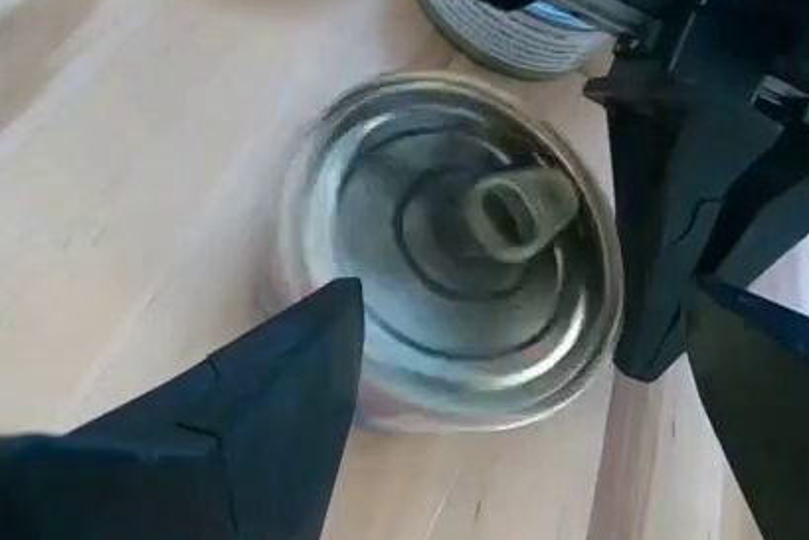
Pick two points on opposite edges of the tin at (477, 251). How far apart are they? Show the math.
Physical span ≈ 8.4 cm
Edges: (277, 251), (616, 251)
Span in pixels = 616 - 277 = 339 px
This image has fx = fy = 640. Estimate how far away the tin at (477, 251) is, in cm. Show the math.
Depth = focal length * physical span / span in pixels = 640 * 8.4 / 339 = 15.9 cm
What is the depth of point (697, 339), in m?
0.100
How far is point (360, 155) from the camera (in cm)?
15.6
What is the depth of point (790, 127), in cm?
15.4
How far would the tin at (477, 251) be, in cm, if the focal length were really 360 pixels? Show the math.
Depth = focal length * physical span / span in pixels = 360 * 8.4 / 339 = 8.9 cm
